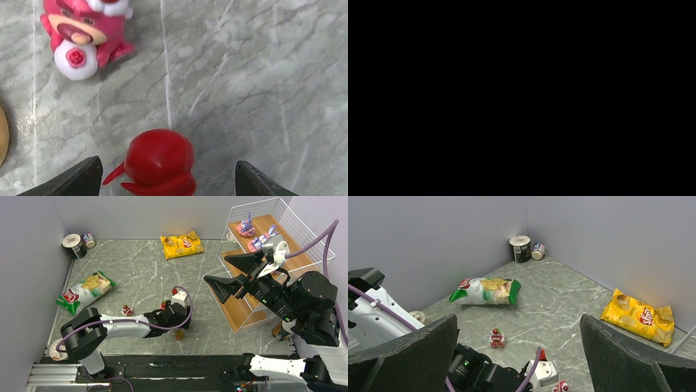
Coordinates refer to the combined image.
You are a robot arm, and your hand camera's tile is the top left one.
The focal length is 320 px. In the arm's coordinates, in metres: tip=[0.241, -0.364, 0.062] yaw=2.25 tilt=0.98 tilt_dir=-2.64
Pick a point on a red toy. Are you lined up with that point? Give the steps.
Red toy: at (158, 164)
Where the gripper would land if it went straight down: (167, 167)
Offset right in the image ≈ -0.004 m
Offset up in the image ≈ 0.001 m
Image right, in the arm's axes = (cos(yaw), sin(yaw)) = (cos(2.25), sin(2.25)) = (-0.628, 0.778)
Image up, in the arm's axes = (-sin(yaw), cos(yaw)) = (-0.778, -0.628)
Move = offset right × image right + offset up × image up = -0.004 × (-0.628, 0.778) + 0.001 × (-0.778, -0.628) = (0.002, -0.004) m
Target = tip + move = (0.241, -0.364) + (0.002, -0.004) = (0.243, -0.368) m
Length of the move = √(0.002² + (-0.004)²) = 0.004 m
Lined up (within 0.02 m)? 0.004 < 0.02, so yes
